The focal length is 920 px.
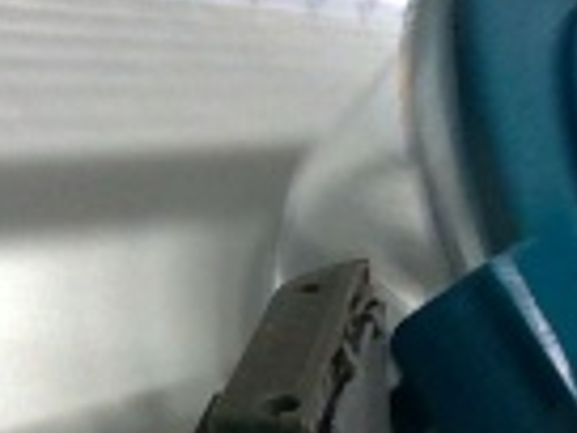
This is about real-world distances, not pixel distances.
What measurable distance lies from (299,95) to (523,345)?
174 millimetres

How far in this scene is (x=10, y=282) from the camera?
16.0 cm

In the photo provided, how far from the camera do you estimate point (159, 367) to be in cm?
16.1

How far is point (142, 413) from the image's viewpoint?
15.2 centimetres

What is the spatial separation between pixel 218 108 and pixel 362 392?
0.492 ft

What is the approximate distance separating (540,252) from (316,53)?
19.4cm

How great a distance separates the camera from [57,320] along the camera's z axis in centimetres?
15.9

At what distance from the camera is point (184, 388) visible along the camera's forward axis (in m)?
0.16

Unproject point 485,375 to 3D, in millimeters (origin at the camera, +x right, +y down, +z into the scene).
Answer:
(20, 16, 91)

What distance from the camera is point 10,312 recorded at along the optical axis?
0.511ft

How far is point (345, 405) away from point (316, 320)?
0.48 inches

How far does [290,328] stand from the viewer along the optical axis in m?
0.09

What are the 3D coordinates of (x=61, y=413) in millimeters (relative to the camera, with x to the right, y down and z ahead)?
(-34, 30, 146)

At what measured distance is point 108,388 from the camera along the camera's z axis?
153 millimetres

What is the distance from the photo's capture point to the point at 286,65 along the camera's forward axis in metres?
0.26

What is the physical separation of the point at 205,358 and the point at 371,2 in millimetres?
185

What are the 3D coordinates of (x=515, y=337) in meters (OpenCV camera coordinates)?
(0.023, 0.012, 0.089)
